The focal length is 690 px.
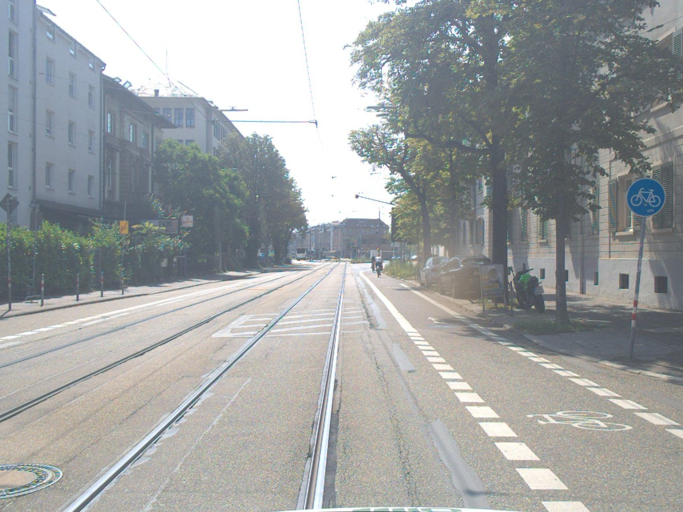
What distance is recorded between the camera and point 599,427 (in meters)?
6.30

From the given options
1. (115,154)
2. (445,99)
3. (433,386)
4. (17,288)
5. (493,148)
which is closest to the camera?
(433,386)

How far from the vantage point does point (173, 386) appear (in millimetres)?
8205

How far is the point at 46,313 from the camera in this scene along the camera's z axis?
19.9m

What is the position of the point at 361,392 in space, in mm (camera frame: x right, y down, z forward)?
(231, 1502, 7953)

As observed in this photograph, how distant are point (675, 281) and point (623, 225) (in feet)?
13.8

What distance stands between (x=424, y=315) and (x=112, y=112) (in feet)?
131

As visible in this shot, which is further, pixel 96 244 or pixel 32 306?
pixel 96 244

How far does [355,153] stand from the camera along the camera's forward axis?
38085 mm

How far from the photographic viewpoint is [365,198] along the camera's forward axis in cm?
5825

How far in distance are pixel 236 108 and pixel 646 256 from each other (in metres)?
24.4

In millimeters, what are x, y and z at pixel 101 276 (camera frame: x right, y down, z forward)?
(-9048, 740, 26479)

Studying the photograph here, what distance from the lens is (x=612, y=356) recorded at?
11.5 meters

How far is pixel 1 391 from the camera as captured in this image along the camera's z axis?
26.1 feet

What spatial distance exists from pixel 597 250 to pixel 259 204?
58786 mm

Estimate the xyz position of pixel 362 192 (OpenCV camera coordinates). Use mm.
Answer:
(1530, -4325, 49392)

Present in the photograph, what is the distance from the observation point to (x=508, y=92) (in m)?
16.8

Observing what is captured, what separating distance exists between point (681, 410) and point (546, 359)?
3.74 meters

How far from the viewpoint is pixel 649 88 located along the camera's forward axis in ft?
40.7

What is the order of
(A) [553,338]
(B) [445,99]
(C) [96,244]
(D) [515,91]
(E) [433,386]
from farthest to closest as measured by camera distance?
(C) [96,244] > (B) [445,99] > (D) [515,91] > (A) [553,338] > (E) [433,386]

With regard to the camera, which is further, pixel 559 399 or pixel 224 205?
pixel 224 205

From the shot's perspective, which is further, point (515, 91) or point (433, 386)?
point (515, 91)

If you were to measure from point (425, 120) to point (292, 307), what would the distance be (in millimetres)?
7051
